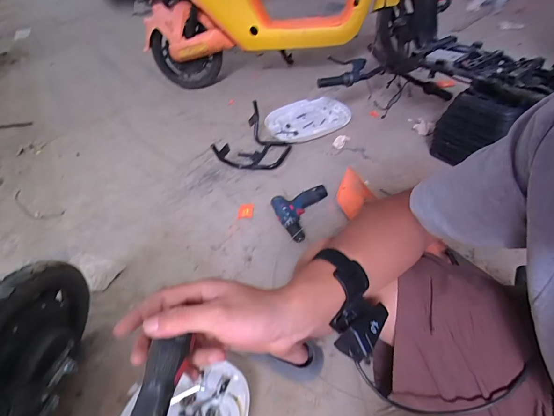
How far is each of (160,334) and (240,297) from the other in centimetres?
6.7

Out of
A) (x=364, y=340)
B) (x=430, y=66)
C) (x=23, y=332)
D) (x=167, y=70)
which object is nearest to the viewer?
(x=364, y=340)

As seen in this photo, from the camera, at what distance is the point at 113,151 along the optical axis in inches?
52.87

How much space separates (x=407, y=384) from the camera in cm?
41.7

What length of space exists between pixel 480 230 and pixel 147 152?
1395 millimetres

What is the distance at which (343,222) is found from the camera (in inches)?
40.24

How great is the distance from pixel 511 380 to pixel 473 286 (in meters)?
0.10

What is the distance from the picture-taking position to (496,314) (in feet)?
1.22

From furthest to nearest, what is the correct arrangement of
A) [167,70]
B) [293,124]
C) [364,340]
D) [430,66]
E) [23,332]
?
1. [167,70]
2. [293,124]
3. [430,66]
4. [23,332]
5. [364,340]

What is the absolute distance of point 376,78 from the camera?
58.07 inches

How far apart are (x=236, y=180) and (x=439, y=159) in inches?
29.70

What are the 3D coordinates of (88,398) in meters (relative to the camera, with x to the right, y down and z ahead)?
(-0.437, 0.442, 0.746)

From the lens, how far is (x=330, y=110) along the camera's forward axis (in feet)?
4.81

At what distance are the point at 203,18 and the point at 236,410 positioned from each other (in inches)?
61.35

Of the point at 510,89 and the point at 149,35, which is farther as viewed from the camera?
the point at 149,35

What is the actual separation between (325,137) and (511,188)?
1.10 m

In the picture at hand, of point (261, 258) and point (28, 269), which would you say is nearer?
point (28, 269)

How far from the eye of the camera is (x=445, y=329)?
1.213 ft

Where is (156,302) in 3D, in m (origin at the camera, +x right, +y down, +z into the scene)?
(-0.105, 0.083, 0.281)

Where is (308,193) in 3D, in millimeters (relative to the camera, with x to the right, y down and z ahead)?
(104, -49, 1061)

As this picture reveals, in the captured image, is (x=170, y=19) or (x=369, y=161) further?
(x=170, y=19)

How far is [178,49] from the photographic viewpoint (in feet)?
5.33

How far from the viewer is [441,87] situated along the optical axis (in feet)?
4.67
